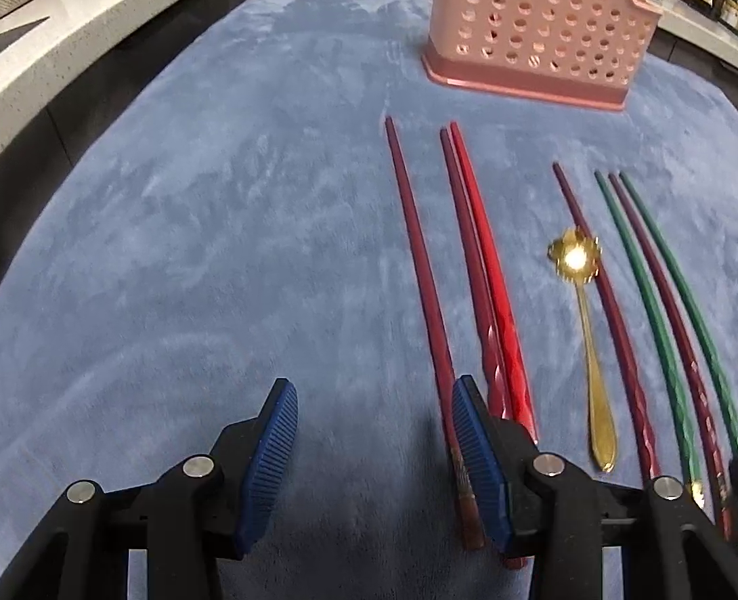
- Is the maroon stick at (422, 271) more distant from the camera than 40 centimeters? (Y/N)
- N
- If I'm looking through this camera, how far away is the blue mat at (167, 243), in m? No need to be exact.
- roughly 0.19 meters
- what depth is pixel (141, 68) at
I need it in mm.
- roughly 354 millimeters
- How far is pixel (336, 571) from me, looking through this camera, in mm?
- roughly 123 millimeters
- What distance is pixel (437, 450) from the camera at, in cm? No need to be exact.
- roughly 15 centimeters
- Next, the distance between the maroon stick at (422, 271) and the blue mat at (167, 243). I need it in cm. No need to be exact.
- roughly 13 centimeters
